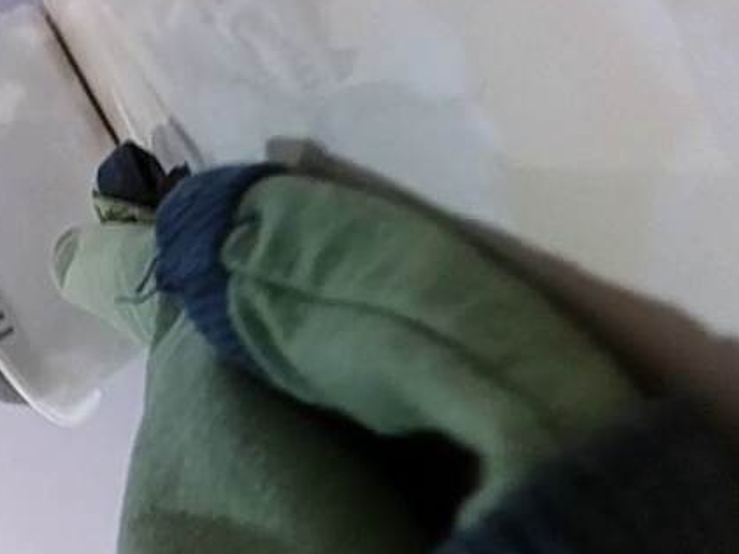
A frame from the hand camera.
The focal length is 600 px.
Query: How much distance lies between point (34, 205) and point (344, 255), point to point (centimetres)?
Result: 36.0 cm.
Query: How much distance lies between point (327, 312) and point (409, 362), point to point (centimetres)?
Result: 1.6 cm.
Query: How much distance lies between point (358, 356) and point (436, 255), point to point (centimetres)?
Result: 1.7 cm.
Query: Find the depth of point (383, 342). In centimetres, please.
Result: 7.7 cm.
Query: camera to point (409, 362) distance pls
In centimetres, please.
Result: 7.3 cm.
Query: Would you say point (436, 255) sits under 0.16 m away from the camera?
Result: Yes.
